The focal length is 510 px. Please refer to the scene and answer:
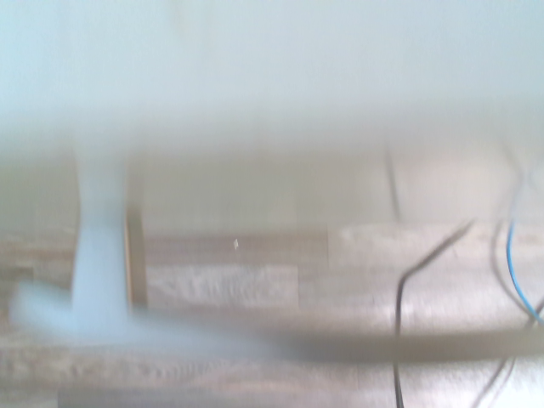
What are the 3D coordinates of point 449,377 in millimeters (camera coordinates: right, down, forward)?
(285, 289, 844)

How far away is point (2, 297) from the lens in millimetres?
869

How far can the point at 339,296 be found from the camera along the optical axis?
858 mm

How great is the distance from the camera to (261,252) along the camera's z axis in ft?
2.84

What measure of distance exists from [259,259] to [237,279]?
4.9 centimetres

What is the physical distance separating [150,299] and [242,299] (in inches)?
6.03

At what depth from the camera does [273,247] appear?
86.6cm

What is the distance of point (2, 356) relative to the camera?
86.3 cm

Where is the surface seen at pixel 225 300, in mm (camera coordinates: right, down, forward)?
(-79, 168, 860)

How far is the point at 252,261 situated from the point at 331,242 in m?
0.14

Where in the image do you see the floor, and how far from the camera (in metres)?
[256,280], 0.862 metres

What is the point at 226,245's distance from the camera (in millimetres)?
867

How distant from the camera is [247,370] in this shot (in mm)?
851

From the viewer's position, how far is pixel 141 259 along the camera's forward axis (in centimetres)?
86.6

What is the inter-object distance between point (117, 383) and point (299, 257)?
363 mm
